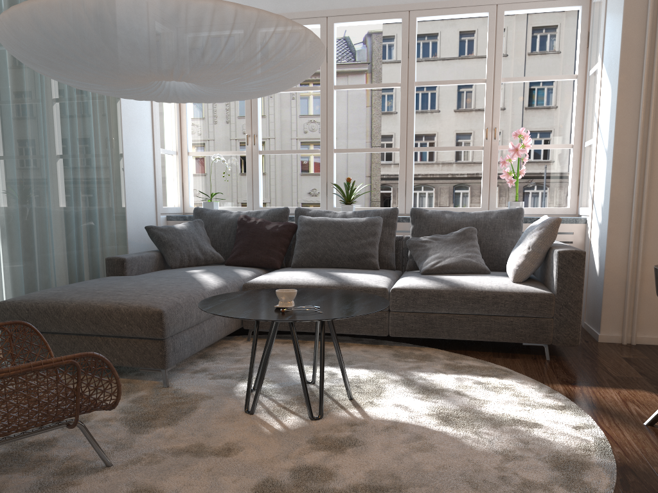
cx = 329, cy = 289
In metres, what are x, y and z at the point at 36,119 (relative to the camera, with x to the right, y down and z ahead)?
(-1.78, -1.04, 3.45)

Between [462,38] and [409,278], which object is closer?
[409,278]

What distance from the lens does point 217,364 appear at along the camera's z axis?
320 cm

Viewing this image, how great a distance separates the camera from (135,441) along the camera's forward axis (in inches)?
84.5

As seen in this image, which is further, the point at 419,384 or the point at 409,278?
the point at 409,278

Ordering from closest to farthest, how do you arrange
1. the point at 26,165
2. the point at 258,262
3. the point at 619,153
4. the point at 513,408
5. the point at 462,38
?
the point at 513,408, the point at 26,165, the point at 619,153, the point at 258,262, the point at 462,38

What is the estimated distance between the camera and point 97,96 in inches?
158

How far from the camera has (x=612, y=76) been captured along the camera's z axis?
3.68 meters

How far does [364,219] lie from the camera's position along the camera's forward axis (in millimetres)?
4233

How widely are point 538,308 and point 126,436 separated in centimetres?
231

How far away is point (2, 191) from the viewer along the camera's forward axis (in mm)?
3215

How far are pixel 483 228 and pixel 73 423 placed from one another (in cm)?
312

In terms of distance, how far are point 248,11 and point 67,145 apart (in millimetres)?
2130

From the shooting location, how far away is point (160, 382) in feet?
9.42

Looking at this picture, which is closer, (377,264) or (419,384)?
(419,384)

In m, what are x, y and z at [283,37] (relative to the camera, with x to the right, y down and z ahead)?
(-0.18, -1.02, 2.31)

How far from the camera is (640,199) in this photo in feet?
11.8

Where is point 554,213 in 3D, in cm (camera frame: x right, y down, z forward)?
(183, -62, 461)

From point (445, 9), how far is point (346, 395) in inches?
136

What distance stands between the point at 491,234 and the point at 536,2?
1925 millimetres

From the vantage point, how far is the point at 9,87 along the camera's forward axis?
10.6 feet

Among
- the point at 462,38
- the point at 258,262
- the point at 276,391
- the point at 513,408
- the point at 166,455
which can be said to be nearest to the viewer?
the point at 166,455

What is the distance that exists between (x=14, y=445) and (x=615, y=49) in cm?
397
